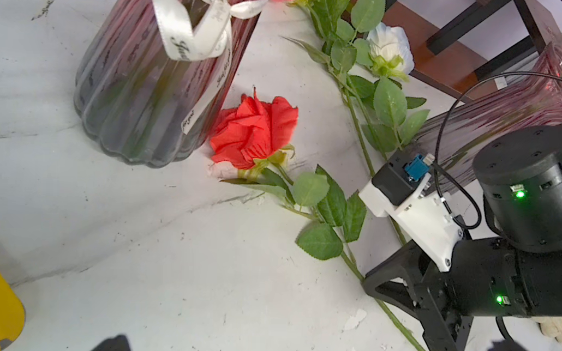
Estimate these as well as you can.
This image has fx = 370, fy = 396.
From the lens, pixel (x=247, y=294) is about 31.6 cm away.
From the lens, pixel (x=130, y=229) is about 28.8 cm away.
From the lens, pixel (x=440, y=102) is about 62.6 cm away.
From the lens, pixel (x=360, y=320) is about 36.7 cm away.
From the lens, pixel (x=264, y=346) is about 30.8 cm away.
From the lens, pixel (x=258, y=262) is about 33.2 cm away.
